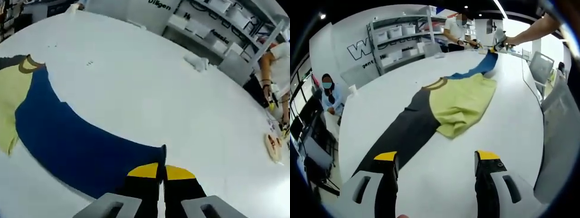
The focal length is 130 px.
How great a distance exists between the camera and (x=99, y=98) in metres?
0.29

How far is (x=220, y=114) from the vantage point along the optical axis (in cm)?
41.8

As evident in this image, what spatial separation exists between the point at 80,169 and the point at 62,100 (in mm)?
162

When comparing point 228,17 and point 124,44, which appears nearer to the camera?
point 124,44

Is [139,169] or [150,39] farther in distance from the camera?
[150,39]

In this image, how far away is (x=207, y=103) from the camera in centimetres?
42.9

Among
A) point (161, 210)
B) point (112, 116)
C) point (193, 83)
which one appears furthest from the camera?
point (193, 83)

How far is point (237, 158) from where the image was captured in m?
0.31

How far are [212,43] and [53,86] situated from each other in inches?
83.24

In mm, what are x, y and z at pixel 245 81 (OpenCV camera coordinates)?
(1405, -380, 1348)

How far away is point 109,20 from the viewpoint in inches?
26.40

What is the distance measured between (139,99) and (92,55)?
0.24 meters

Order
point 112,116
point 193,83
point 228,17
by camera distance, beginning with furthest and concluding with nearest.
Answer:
point 228,17, point 193,83, point 112,116

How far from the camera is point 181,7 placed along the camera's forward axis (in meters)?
1.67

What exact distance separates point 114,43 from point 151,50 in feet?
0.57

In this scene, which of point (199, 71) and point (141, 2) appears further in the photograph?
point (141, 2)

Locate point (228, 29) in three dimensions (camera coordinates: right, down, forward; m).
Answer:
(1.524, -1.501, 1.623)

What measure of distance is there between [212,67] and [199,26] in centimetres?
136.8

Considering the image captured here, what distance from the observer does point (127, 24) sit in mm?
706

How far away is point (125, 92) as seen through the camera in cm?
32.8

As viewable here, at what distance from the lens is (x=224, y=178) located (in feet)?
0.82

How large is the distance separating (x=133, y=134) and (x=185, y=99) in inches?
8.77

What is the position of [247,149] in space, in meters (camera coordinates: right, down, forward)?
(0.394, 0.164, 0.352)
